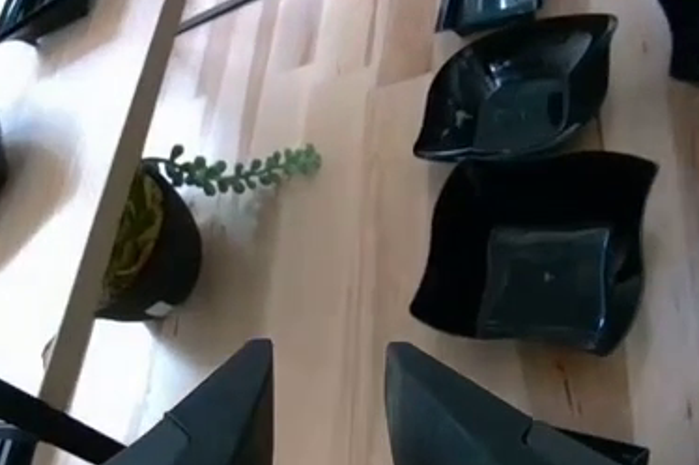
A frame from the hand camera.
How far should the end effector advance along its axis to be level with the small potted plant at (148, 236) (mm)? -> 247 millimeters
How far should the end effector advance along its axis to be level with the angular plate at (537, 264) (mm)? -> 174 millimeters
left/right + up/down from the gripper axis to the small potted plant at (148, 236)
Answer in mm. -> Left: 90 millimeters, then down: 49 millimeters
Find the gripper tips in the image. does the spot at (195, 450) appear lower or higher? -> Lower
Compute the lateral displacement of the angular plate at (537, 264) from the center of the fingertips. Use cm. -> Right: 11.0 centimeters
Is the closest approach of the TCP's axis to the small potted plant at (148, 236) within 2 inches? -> No
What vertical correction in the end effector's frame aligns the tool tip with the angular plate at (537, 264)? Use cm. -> Down: 4.1 centimeters
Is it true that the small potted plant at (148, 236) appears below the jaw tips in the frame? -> No
